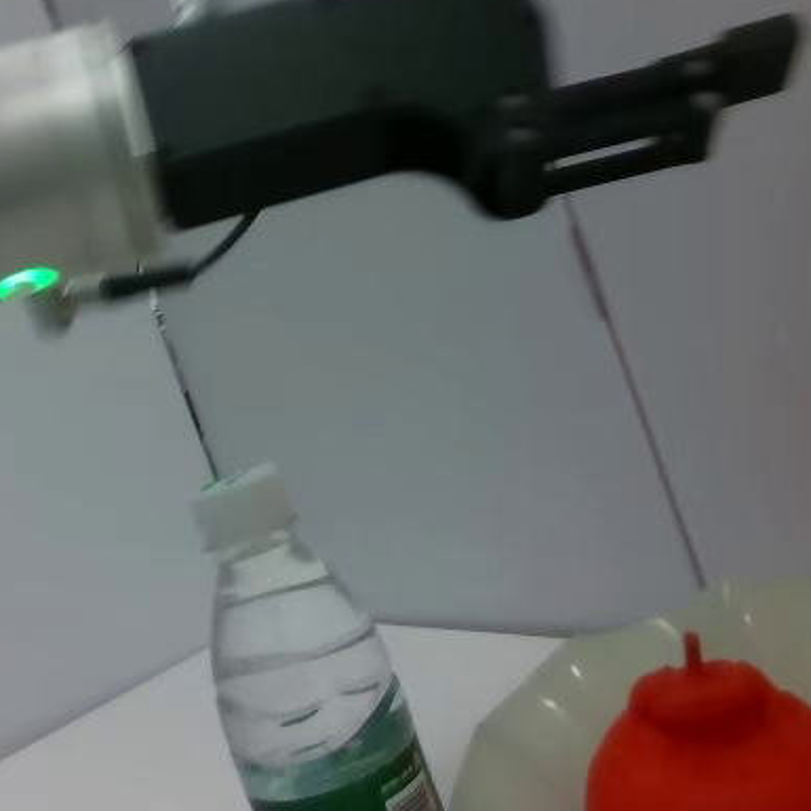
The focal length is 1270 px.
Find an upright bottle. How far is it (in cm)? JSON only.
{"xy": [306, 664], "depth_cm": 40.3}
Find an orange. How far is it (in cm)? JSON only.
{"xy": [723, 750], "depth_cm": 39.6}
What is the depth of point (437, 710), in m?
0.654
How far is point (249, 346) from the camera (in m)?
0.866
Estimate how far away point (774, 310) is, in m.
0.533
